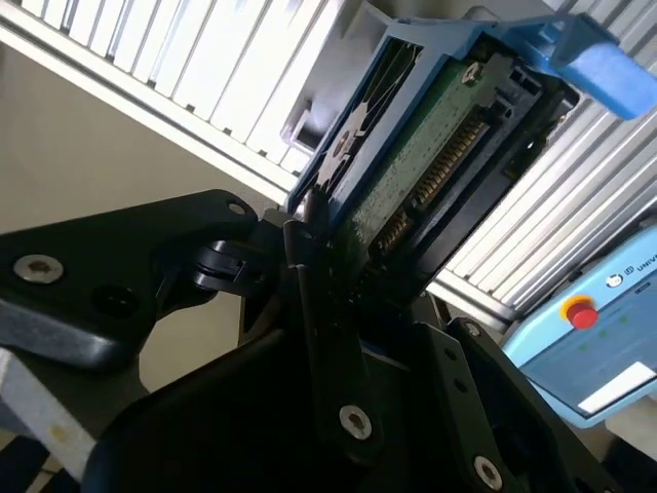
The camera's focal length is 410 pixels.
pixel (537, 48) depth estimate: 9cm.
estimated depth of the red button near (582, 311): 44cm.
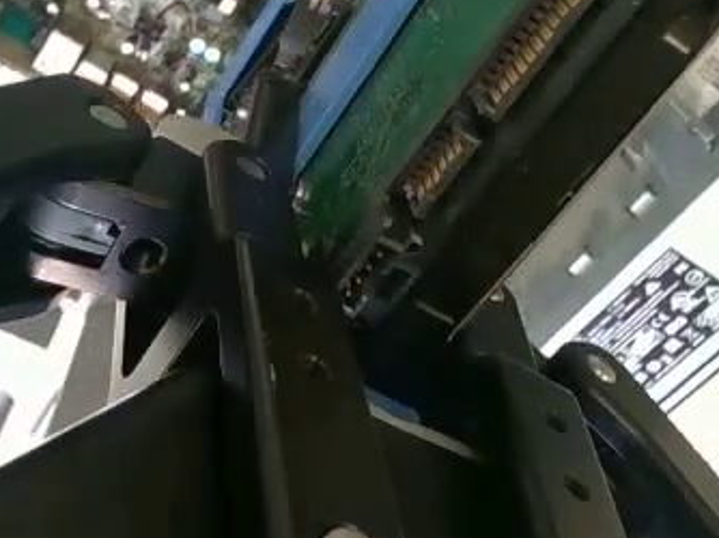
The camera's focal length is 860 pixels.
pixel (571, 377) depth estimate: 12cm.
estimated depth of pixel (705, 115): 36cm.
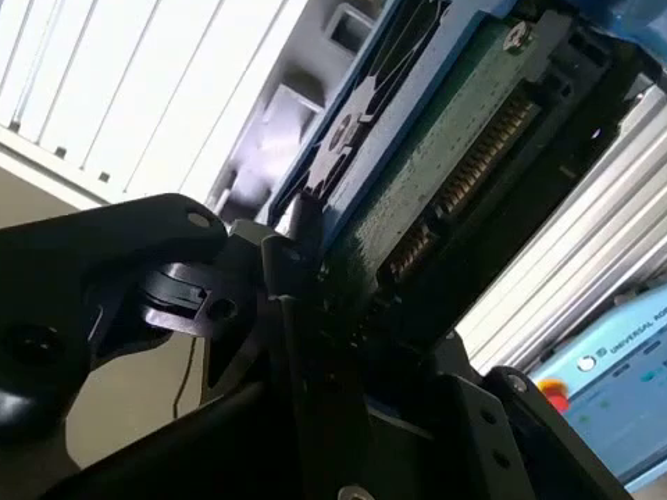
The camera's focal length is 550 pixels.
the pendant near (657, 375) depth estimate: 55cm.
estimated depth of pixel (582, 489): 10cm.
